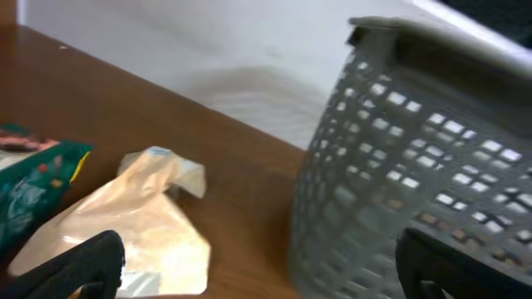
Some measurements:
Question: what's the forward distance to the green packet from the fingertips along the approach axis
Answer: 14 centimetres

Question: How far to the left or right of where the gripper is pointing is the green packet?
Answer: left by 20 centimetres

